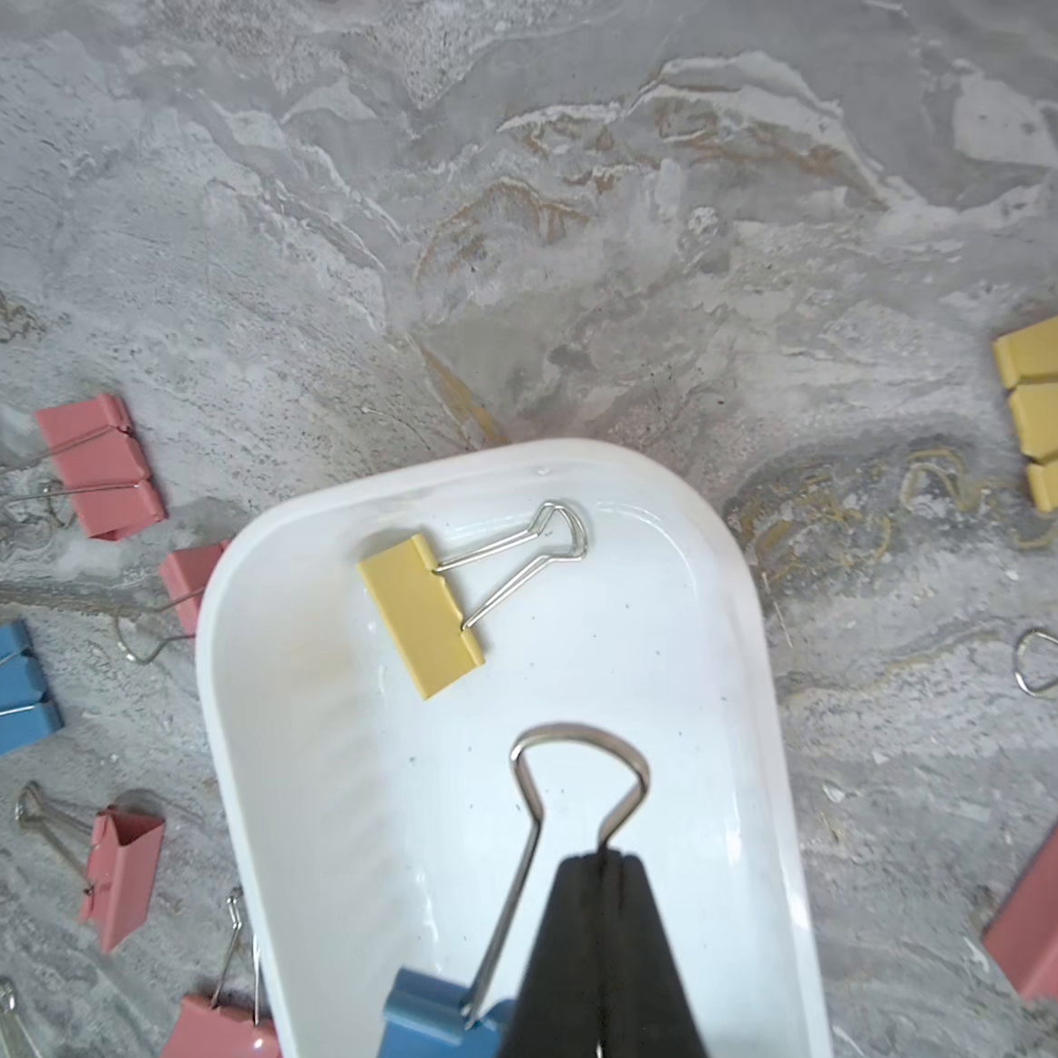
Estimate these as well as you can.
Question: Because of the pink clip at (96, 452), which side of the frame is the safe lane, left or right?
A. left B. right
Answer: B

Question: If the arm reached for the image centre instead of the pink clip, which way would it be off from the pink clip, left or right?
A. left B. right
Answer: B

